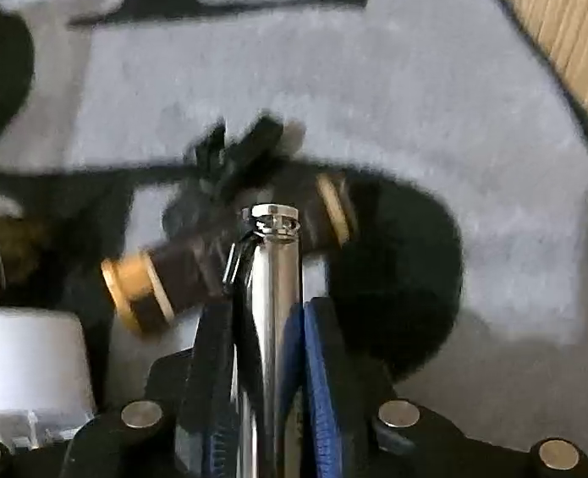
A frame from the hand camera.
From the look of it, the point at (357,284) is 164 mm from the camera.
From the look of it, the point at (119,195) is 187 mm from the camera.
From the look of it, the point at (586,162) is 179 mm from the camera.
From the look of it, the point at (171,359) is 99 mm from the camera.
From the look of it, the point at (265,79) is 221 mm from the camera.
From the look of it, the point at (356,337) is 154 mm from the camera.
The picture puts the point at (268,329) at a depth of 110 mm.
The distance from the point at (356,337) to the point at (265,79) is 124 mm.
